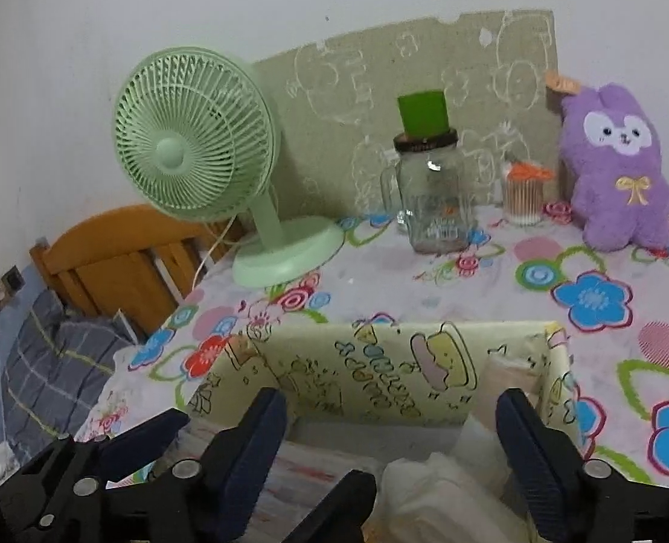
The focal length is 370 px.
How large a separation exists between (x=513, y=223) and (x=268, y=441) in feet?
1.448

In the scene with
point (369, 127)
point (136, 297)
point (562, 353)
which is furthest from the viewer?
point (136, 297)

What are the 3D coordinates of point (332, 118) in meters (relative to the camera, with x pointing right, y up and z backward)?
(-0.009, 0.228, -0.524)

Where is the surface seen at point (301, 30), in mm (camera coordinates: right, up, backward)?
(-61, 350, -459)

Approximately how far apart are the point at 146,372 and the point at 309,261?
0.833 ft

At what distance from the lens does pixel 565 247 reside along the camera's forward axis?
367 mm

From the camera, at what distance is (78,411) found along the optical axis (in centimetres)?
69.7

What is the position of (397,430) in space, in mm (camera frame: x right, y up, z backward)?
(40, -107, -231)

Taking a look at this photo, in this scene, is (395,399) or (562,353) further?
(395,399)

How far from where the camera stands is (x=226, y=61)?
12.36 inches

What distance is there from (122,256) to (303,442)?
78.1 cm

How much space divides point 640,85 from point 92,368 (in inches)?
47.81

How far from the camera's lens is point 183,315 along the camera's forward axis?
48.8 cm

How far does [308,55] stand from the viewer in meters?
0.479

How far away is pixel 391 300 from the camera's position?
38.4 centimetres

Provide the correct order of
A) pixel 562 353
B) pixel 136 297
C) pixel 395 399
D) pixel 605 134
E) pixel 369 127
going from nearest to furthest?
pixel 562 353 < pixel 395 399 < pixel 605 134 < pixel 369 127 < pixel 136 297

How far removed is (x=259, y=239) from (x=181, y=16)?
422 mm

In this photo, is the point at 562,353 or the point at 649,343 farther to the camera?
the point at 649,343

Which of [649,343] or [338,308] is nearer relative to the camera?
[649,343]

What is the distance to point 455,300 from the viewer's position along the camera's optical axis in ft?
1.156

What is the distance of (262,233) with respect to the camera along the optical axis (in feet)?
1.707

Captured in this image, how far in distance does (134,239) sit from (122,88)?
49.6 cm

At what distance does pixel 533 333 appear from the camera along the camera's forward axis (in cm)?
16.3
